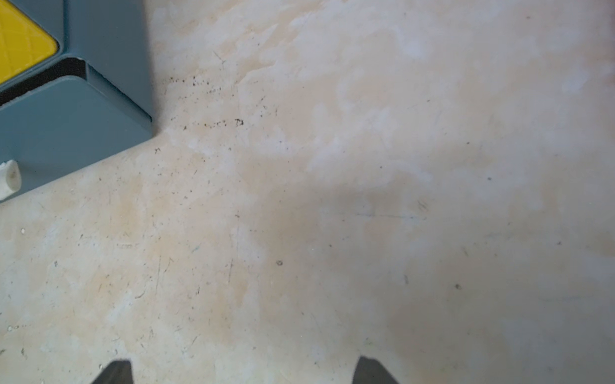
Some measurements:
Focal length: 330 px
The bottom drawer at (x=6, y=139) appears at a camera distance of 16 cm.
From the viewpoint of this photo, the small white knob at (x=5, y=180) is 17 cm away.
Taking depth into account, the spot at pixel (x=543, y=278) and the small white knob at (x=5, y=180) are 28 cm apart.
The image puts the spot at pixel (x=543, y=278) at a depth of 16 cm.
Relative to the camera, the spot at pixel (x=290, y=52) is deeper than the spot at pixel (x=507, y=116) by 3 cm.
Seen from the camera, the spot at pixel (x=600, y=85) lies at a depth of 17 cm.
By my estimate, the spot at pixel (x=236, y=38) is 21 cm from the camera.
